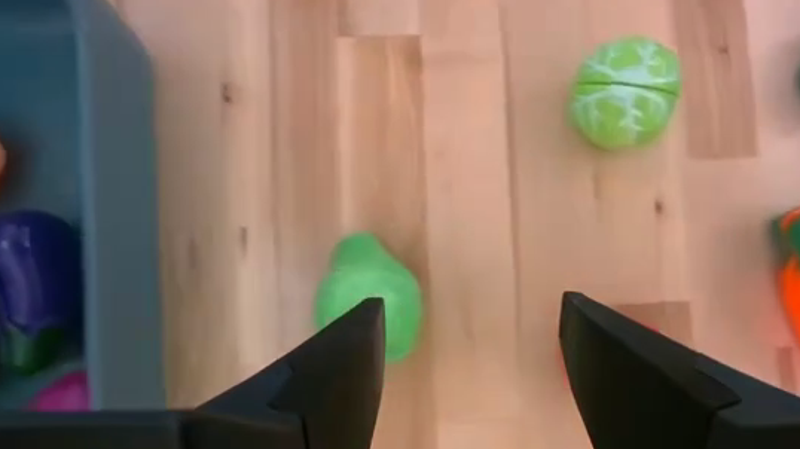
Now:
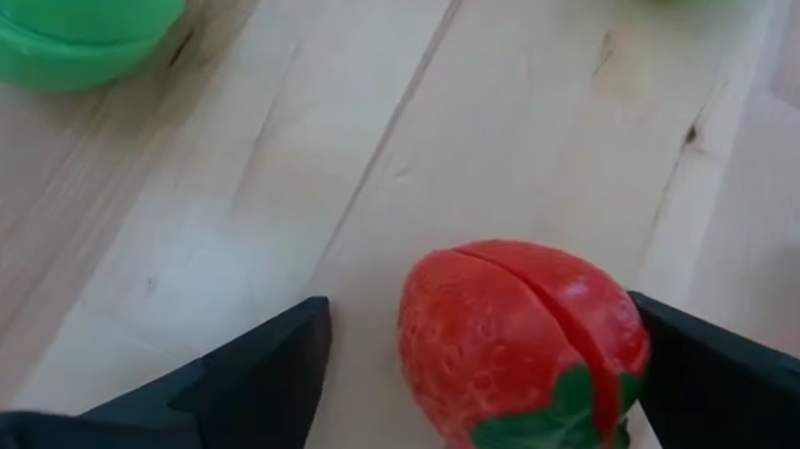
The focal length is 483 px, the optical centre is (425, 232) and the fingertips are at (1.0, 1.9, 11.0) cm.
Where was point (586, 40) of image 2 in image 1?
[583, 181]
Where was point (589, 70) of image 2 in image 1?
[592, 196]
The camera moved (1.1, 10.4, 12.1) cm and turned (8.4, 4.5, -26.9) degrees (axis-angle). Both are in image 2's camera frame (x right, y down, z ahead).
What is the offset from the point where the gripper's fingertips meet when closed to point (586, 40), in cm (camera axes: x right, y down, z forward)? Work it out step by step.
In image 1: (583, 181)
Lens distortion: small
With the camera's turn undone = (583, 181) rotated by (-8.4, -4.5, 26.9) degrees = (534, 317)
Parallax in y = 317 - 40 = 277 px
Pixels from centre = 317 - 232 = 85 px
Depth = (focal length · move down - pixels from centre · move ahead) / parallax = (483 · 10.4 - 85 · 12.1) / 277 = (5023.2 - 1028.5) / 277 = 3994.7 / 277 = 14.4 cm
Right of the camera = (x - centre x) · depth / focal length = (586 - 425) · 14.4 / 483 = 4.8 cm
Down from the camera = (y - centre y) · depth / focal length = (40 - 232) · 14.4 / 483 = -5.7 cm
From the fingertips = (right, down, depth) - fingertips = (4.8, -5.7, 14.4) - (1.0, 1.9, 11.0) = (3.8, -7.6, 3.4) cm
If I closed now, would that point be between the fingertips? no
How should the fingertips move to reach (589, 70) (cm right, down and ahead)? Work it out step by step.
In image 1: (592, 196)
Lens distortion: small
With the camera's turn undone = (592, 196) rotated by (-8.4, -4.5, 26.9) degrees = (535, 334)
Parallax in y = 334 - 70 = 264 px
Pixels from centre = 334 - 232 = 102 px
Depth = (focal length · move down - pixels from centre · move ahead) / parallax = (483 · 10.4 - 102 · 12.1) / 264 = (5023.2 - 1234.2) / 264 = 3789 / 264 = 14.4 cm
Right of the camera = (x - centre x) · depth / focal length = (589 - 425) · 14.4 / 483 = 4.9 cm
Down from the camera = (y - centre y) · depth / focal length = (70 - 232) · 14.4 / 483 = -4.8 cm
From the fingertips = (right, down, depth) - fingertips = (4.9, -4.8, 14.4) - (1.0, 1.9, 11.0) = (3.9, -6.7, 3.4) cm
If I closed now, would that point be between the fingertips? no
